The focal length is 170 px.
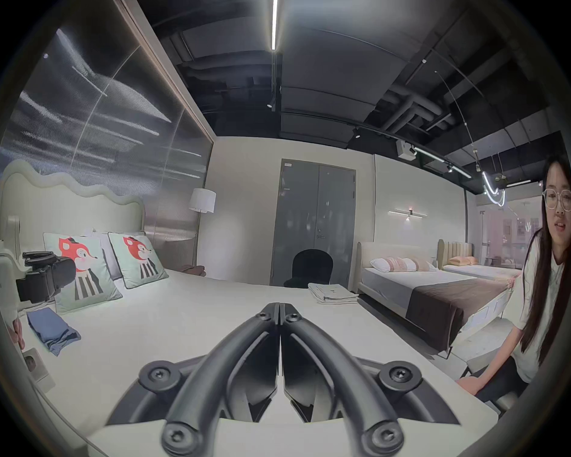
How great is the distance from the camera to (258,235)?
2.923 m

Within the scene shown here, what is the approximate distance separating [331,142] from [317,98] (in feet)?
3.905

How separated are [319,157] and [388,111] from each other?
1871 millimetres

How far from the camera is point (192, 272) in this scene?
1692mm

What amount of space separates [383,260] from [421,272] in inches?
30.31

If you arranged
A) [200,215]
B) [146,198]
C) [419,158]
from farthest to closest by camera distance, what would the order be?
[419,158], [200,215], [146,198]

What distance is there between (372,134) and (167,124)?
387.9 centimetres

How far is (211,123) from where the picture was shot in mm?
3073

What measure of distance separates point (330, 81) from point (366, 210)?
2.320m

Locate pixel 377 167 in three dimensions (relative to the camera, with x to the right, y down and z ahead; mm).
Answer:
(1891, -1264, 3094)

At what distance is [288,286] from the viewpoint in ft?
5.821

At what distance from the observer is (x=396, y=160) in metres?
3.173

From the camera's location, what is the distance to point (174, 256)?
6.935 ft

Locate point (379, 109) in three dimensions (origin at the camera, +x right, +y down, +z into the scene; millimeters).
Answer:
(1956, -2486, 2698)

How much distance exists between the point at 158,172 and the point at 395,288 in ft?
10.373

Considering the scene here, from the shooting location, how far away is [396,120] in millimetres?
2680

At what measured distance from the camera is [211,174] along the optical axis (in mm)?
2942

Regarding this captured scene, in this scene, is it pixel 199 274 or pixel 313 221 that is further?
pixel 313 221

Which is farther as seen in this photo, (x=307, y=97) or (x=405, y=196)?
(x=405, y=196)

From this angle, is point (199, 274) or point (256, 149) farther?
point (256, 149)

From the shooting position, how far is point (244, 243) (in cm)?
290.2

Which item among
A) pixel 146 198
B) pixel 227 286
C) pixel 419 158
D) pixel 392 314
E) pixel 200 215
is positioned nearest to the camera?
pixel 227 286

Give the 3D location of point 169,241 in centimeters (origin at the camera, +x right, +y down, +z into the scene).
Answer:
(-157.0, 16.9, 199.8)
